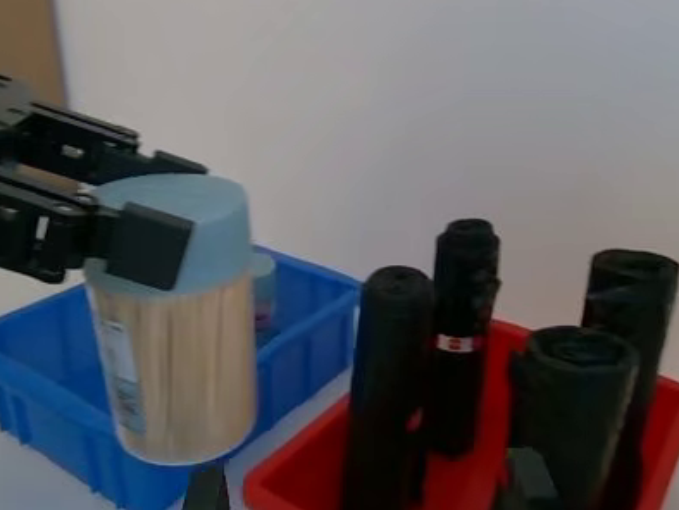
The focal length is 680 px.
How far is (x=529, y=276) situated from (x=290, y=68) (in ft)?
0.97

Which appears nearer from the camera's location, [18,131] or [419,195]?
[18,131]

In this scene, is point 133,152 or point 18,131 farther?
point 133,152

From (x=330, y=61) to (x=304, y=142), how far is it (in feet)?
0.29

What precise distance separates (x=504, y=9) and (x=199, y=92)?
360 mm

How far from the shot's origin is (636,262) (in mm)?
361

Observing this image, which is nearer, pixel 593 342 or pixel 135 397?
pixel 135 397

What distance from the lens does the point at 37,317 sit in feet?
1.59

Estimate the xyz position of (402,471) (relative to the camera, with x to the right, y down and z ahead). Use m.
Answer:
(0.034, 0.116, 0.362)

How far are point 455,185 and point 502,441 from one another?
8.83 inches

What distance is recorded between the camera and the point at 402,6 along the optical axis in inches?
21.97

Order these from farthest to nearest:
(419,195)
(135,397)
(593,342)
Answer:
(419,195) → (593,342) → (135,397)

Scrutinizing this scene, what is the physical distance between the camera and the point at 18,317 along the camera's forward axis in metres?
0.47

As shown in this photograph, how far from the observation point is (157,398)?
0.653 ft

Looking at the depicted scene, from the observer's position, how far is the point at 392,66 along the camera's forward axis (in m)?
0.58

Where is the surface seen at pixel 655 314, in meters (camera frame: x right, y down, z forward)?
(0.166, 0.031, 0.352)

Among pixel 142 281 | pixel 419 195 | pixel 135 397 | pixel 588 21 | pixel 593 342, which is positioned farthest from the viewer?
pixel 419 195

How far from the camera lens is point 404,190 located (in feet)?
2.05

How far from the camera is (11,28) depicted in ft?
2.62

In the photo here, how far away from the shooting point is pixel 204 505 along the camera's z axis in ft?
0.49

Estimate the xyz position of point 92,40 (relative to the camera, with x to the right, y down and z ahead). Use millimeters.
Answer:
(-295, -257, 818)

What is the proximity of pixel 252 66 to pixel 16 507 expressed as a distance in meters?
0.45

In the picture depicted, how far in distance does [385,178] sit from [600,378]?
385 mm
